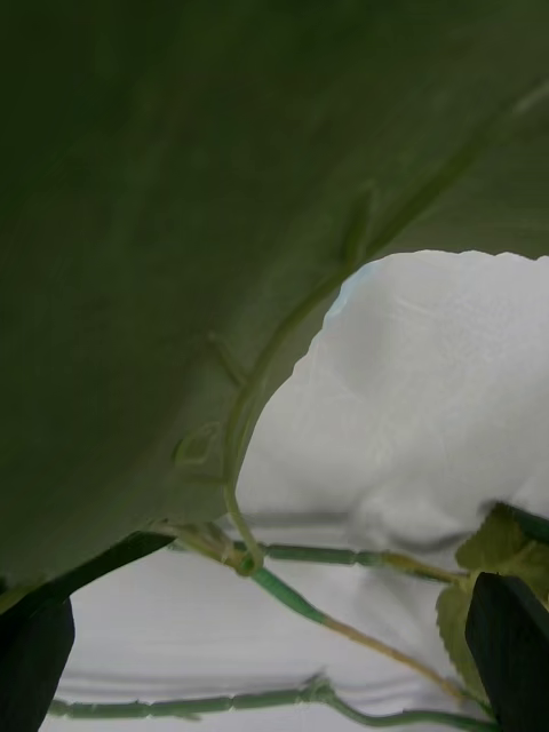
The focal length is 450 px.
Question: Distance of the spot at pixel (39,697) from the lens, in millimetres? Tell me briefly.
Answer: About 88 mm.

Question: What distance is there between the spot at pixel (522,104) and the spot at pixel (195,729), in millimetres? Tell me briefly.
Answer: About 264 mm apart.

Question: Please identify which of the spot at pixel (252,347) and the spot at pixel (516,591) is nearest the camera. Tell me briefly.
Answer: the spot at pixel (516,591)

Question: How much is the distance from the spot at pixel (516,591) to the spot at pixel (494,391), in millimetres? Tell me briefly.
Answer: About 62 mm apart.

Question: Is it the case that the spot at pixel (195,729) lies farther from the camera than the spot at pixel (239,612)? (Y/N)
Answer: Y.

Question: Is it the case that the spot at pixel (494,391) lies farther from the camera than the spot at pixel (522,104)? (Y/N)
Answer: Y.

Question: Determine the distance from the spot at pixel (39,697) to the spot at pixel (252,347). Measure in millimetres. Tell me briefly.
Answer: About 88 mm apart.

